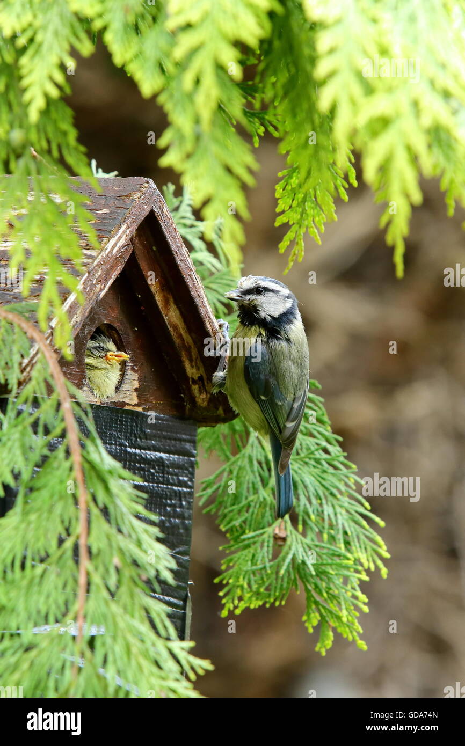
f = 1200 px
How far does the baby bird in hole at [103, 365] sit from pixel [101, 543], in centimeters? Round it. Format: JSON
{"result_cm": 17}
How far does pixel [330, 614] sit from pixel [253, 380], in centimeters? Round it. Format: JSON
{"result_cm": 14}
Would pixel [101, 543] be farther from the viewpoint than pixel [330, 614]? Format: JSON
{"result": false}
